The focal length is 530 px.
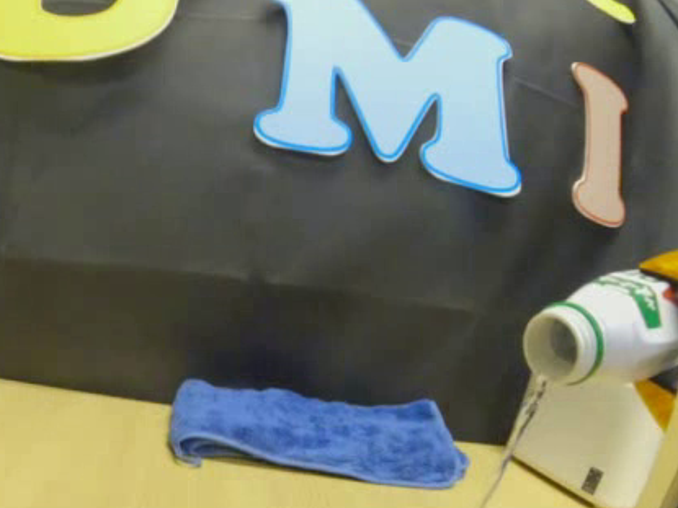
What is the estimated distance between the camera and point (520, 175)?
0.759 m

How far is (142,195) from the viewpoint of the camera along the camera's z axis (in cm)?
59.9

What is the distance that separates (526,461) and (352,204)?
1.465 ft

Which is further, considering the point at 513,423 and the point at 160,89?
the point at 513,423

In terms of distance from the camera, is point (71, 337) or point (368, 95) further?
point (368, 95)

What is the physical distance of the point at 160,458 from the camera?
43.7cm

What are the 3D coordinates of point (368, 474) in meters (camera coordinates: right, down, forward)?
(0.043, 0.249, 0.499)

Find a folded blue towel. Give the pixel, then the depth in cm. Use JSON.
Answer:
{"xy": [316, 433], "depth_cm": 53.1}

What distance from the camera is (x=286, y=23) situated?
68.7 centimetres

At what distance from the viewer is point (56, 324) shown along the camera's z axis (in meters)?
0.560

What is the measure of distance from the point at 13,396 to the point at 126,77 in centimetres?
48.5

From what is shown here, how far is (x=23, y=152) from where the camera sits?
553 mm

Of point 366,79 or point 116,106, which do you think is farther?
point 366,79

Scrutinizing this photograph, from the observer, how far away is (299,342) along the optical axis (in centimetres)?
64.8

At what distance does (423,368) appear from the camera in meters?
0.696

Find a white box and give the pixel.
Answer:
[593,453]

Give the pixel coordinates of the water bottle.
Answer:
[602,335]

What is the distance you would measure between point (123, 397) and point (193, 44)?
21.31 inches

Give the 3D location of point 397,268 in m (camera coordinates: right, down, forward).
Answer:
(0.078, 0.019, 0.689)

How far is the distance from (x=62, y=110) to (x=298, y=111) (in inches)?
11.61
